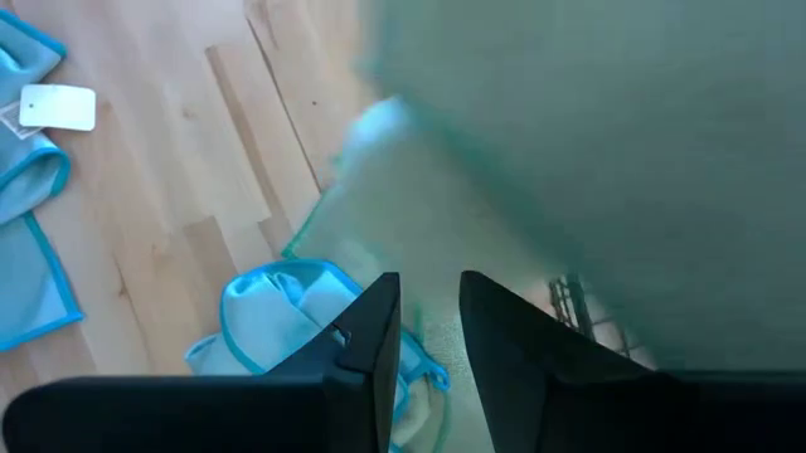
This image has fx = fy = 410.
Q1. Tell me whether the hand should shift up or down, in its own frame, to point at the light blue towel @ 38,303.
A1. Down.

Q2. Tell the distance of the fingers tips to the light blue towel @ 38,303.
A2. 36.9cm.

